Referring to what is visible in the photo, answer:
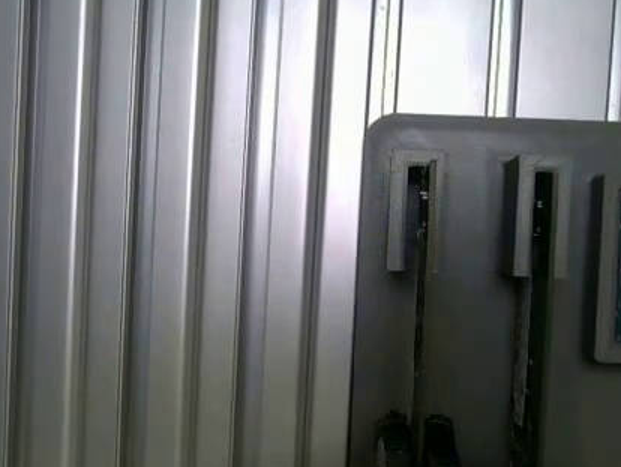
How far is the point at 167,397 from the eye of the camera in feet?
0.660

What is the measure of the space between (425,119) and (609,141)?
0.185 ft

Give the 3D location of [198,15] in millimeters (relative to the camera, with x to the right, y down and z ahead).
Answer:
(-36, -72, 202)

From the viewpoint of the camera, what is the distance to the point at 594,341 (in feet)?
0.544

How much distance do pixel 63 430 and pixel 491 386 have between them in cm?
14.4

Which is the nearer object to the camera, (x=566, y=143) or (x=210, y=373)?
(x=566, y=143)

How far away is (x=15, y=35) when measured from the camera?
0.211m

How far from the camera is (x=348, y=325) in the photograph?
0.193m

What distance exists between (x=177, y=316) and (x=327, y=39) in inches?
4.10

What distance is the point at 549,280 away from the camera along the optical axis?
6.15 inches

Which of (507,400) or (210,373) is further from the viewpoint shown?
(210,373)

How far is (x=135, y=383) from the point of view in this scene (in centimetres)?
20.4

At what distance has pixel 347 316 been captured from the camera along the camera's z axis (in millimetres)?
194

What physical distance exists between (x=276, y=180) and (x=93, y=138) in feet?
0.209

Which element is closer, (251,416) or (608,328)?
(608,328)

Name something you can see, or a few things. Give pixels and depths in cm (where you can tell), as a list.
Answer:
- grey holder plate (480,152): 17.8 cm
- ram (419,301)

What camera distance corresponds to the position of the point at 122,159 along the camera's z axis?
20.5cm

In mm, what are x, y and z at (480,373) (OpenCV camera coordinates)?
(52, 43, 176)
